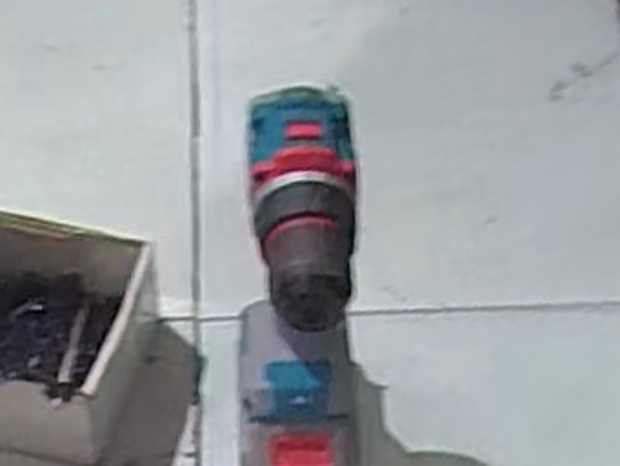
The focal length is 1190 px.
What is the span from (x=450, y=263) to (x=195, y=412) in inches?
8.55

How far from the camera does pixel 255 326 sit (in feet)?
2.38

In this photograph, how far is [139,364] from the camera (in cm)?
77.9

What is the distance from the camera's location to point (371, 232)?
84.3 centimetres

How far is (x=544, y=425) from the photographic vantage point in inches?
30.45

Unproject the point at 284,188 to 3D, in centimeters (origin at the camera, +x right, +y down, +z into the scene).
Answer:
(-1.3, -2.2, 58.5)

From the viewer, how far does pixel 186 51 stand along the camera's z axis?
101.7 cm

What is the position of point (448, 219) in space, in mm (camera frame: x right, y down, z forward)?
(101, -10, 870)

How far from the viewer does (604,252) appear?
0.88 m

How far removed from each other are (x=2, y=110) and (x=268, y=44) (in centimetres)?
23.2

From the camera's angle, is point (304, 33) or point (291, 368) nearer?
point (291, 368)

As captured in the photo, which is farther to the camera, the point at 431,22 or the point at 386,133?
the point at 431,22

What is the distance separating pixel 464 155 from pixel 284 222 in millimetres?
357

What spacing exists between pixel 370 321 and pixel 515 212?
0.15 m

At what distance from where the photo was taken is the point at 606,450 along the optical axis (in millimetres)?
761

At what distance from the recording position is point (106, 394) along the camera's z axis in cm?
75.3

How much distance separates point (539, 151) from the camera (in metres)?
0.92

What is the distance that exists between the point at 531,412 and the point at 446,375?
0.06m

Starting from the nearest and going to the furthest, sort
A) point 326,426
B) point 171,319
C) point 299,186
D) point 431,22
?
point 299,186 < point 326,426 < point 171,319 < point 431,22

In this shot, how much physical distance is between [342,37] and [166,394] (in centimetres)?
41.6

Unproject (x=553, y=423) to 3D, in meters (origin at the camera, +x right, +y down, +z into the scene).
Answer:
(0.160, 0.125, 0.777)

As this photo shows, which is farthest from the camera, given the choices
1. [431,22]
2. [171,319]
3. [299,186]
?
[431,22]

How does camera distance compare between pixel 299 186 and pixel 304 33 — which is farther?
pixel 304 33
